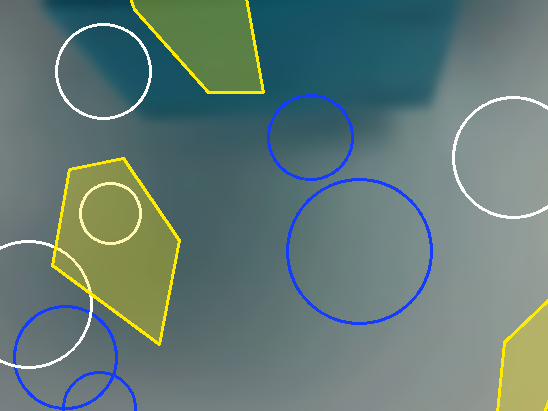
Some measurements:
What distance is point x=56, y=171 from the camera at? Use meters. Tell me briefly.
Roughly 0.148 meters from the viewpoint.
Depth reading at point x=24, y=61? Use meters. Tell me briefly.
Around 0.150 meters.
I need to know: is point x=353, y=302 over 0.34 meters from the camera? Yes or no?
no
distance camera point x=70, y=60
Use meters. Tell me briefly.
Point x=70, y=60 sits about 0.149 meters away.
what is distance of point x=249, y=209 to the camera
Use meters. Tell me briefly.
About 0.142 meters from the camera.
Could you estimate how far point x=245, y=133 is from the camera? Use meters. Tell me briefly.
I'd say 0.143 meters.
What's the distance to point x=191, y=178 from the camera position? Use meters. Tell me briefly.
Its depth is about 0.144 meters.
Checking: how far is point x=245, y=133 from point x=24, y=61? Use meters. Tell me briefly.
About 0.040 meters, straight-line.
